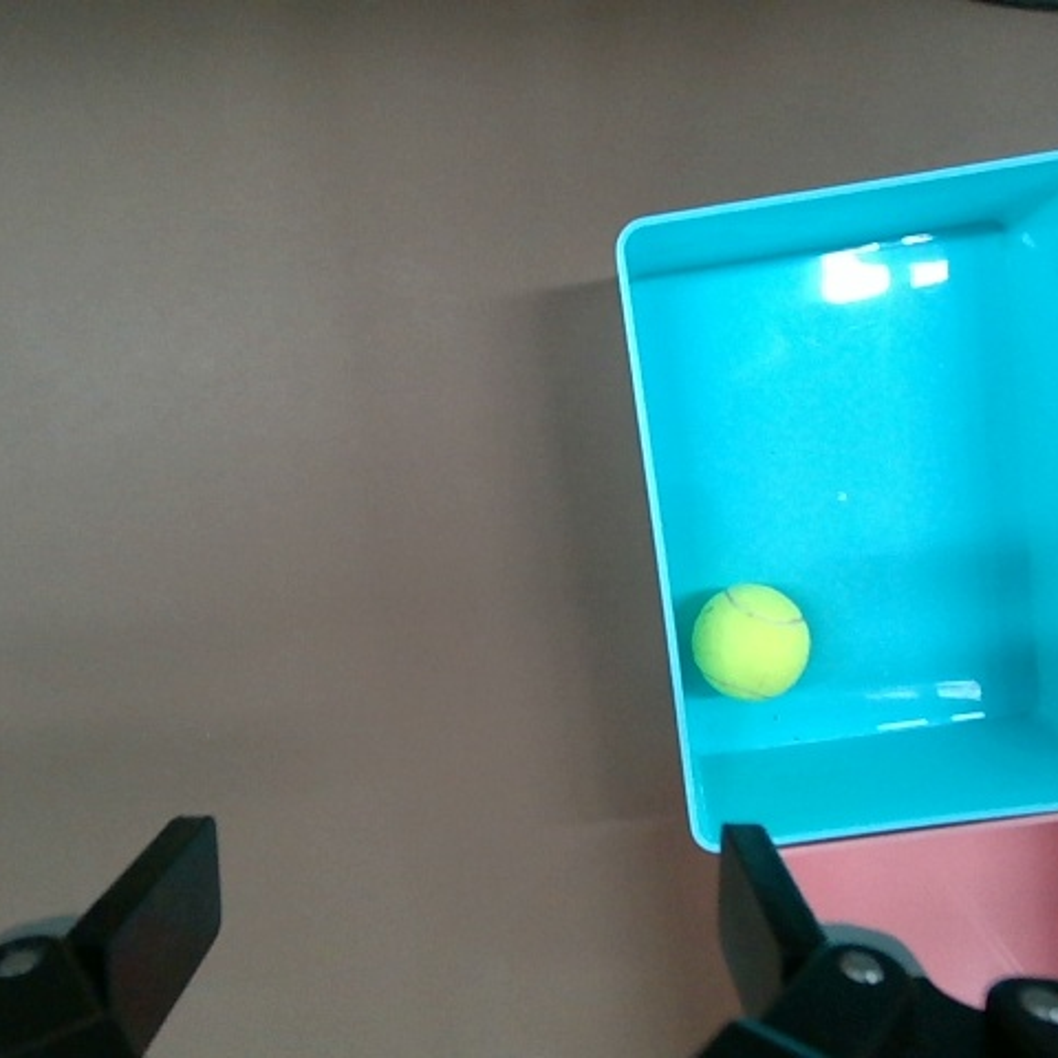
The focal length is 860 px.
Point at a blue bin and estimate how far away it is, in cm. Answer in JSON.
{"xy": [880, 197], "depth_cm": 40.2}
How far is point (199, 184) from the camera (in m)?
0.494
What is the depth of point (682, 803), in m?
0.536
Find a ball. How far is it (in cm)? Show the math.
Pixel: (748, 640)
Edges: (691, 643), (810, 643)
Apparent size = 810 - 691 = 119 px
True size ≈ 6.4 cm
Depth = focal length * true size / apparent size = 860 * 6.4 / 119 = 46.3 cm
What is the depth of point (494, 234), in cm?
49.2
